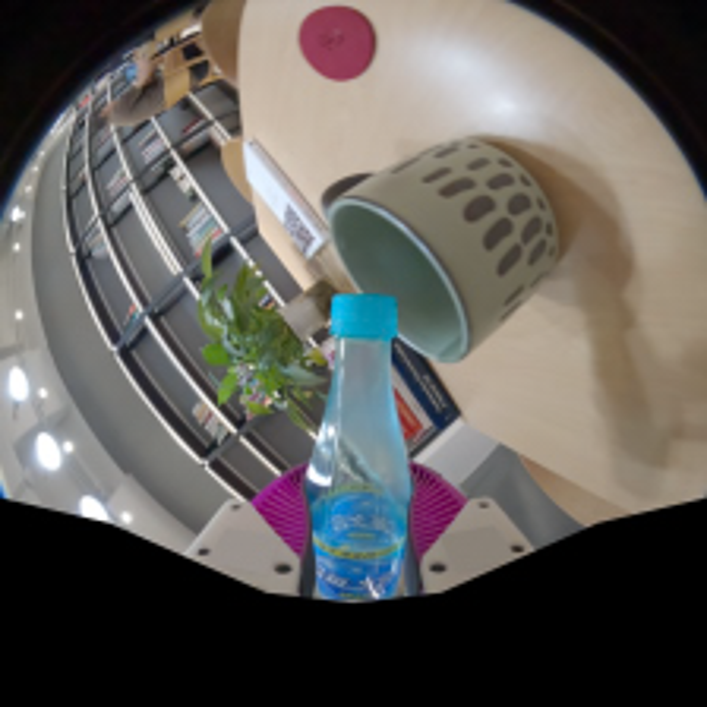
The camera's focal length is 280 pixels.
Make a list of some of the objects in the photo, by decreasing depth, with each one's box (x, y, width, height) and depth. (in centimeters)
1. wooden chair: [221, 136, 31, 66]; 60.0 cm
2. dark blue book: [391, 338, 70, 94]; 43.6 cm
3. white sign with QR code: [243, 142, 85, 117]; 42.3 cm

